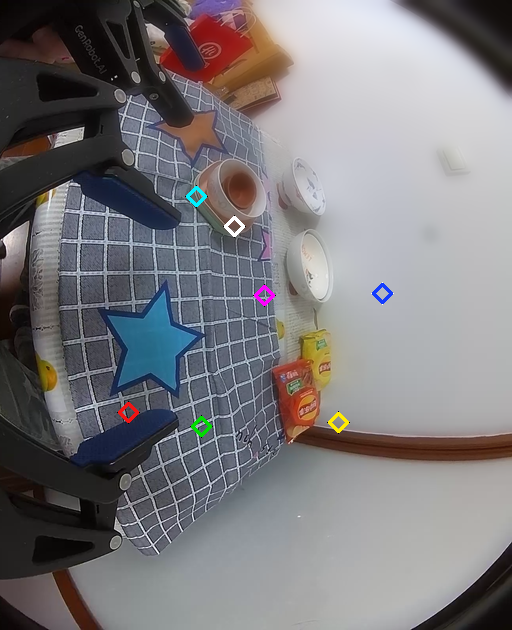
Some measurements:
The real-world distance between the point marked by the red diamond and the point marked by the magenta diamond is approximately thirty-six centimetres.
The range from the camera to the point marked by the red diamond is thirty centimetres.
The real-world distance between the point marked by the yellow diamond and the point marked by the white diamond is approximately sixty-nine centimetres.
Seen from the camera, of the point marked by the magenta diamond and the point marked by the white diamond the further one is the point marked by the magenta diamond.
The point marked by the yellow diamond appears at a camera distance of seventy-two centimetres.
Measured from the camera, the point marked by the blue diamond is sixty centimetres away.
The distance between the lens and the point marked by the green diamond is thirty-nine centimetres.
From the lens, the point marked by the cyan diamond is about thirty-seven centimetres away.
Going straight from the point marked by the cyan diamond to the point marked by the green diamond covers forty centimetres.
